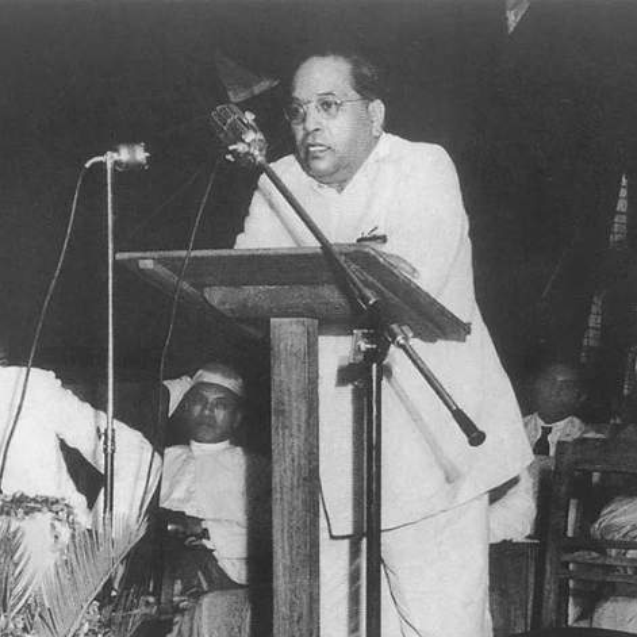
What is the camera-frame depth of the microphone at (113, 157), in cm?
305.9
